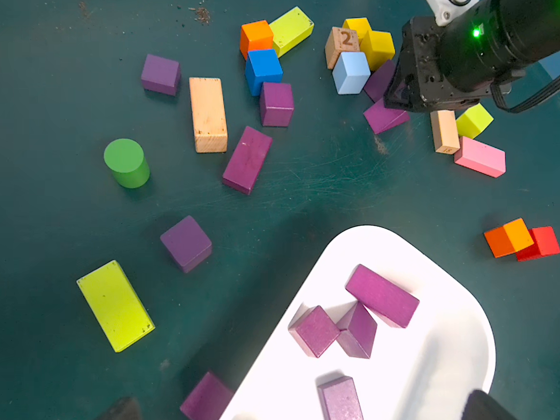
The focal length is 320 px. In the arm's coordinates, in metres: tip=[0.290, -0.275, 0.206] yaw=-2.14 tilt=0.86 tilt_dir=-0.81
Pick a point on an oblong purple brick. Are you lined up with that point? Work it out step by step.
Oblong purple brick: at (369, 287)
Going straight down, the gripper lands at: (248, 369)
Gap right in the picture ≈ 0.113 m
Gap up in the picture ≈ 0.059 m
Picture right, in the arm's axes = (cos(yaw), sin(yaw)) = (cos(-2.14), sin(-2.14)) = (-0.539, -0.842)
Picture up, in the arm's axes = (-sin(yaw), cos(yaw)) = (0.842, -0.539)
Move = gap right * picture right + gap up * picture up = 0.113 * (-0.539, -0.842) + 0.059 * (0.842, -0.539) = (-0.011, -0.127) m
New position = tip + move = (0.290, -0.275) + (-0.011, -0.127) = (0.279, -0.402) m
Length of the move = sqrt((-0.011)^2 + (-0.127)^2) = 0.127 m
Lined up (within 0.02 m)? 0.127 >= 0.02, so no
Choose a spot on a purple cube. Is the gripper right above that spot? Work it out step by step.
Purple cube: at (186, 241)
Going straight down, the gripper lands at: (248, 369)
Gap right in the picture ≈ -0.049 m
Gap up in the picture ≈ 0.085 m
Picture right, in the arm's axes = (cos(yaw), sin(yaw)) = (cos(-2.14), sin(-2.14)) = (-0.539, -0.842)
Picture up, in the arm's axes = (-sin(yaw), cos(yaw)) = (0.842, -0.539)
Move = gap right * picture right + gap up * picture up = -0.049 * (-0.539, -0.842) + 0.085 * (0.842, -0.539) = (0.098, -0.005) m
New position = tip + move = (0.290, -0.275) + (0.098, -0.005) = (0.388, -0.280) m
Length of the move = sqrt(0.098^2 + (-0.005)^2) = 0.098 m
Lined up (within 0.02 m)? 0.098 >= 0.02, so no
